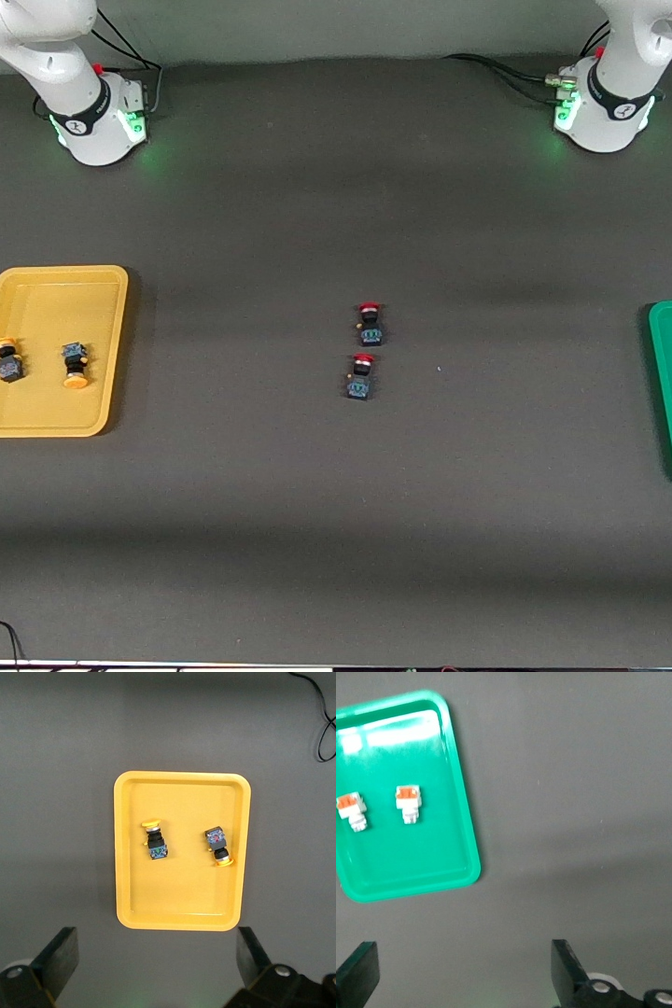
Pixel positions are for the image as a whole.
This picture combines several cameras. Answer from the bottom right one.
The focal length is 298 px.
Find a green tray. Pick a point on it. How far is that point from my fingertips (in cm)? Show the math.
Where the fingertips would meet: pixel (466, 960), depth: about 16.4 cm
Green tray: pixel (460, 814), depth: about 50.8 cm
Forward = object depth - fingertip depth = 50.8 - 16.4 = 34.4 cm
Right of the fingertips: about -3.1 cm
Down from the fingertips: about -11.9 cm
Total distance = sqrt(forward^2 + right^2 + down^2) = sqrt(34.4^2 + (-3.1)^2 + (-11.9)^2) = 36.5 cm
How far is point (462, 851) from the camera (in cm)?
54.9
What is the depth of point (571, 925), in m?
0.580
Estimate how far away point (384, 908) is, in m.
0.589
